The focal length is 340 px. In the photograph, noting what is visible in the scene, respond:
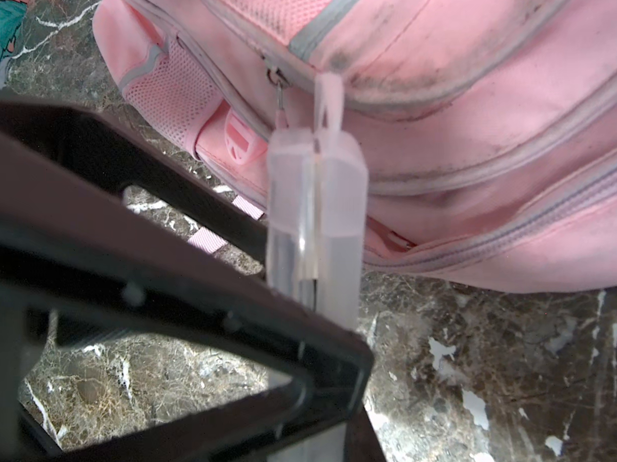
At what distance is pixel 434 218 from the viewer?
0.434 feet

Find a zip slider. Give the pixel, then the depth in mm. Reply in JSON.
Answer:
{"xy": [275, 77], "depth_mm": 130}

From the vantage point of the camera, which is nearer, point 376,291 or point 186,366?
point 376,291

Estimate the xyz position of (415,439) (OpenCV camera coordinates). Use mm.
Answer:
(50, 90, 162)

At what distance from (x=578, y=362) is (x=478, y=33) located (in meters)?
0.124

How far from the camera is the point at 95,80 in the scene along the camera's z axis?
1.177 feet

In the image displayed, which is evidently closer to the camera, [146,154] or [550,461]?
[146,154]

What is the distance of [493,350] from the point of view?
0.152m

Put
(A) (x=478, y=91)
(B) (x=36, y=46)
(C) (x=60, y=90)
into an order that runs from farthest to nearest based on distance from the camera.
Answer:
(B) (x=36, y=46) → (C) (x=60, y=90) → (A) (x=478, y=91)

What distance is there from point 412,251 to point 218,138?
5.71 inches

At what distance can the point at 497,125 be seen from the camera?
11.6 cm

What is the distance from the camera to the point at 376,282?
18.1 cm

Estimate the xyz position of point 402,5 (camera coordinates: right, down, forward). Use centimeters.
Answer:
(3.0, -6.7, 10.7)

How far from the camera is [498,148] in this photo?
0.117 metres

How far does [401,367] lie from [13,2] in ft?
2.416

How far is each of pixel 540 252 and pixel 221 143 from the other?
0.576 ft

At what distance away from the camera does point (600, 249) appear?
4.15 inches

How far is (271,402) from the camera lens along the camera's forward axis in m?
0.063
